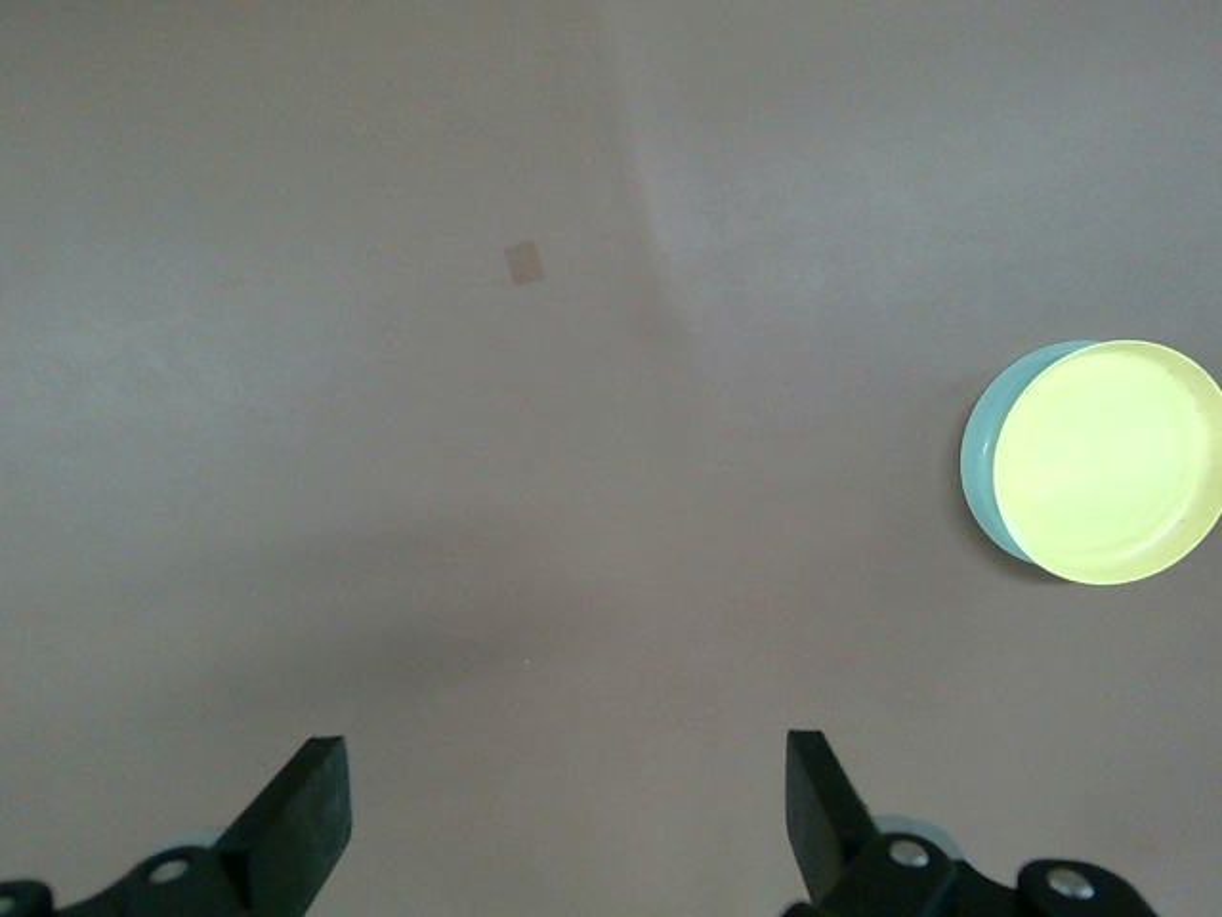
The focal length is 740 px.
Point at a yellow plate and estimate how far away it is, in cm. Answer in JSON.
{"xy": [1110, 444], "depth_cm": 57.0}
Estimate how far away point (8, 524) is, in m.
0.593
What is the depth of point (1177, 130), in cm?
55.1
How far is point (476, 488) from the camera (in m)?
0.589
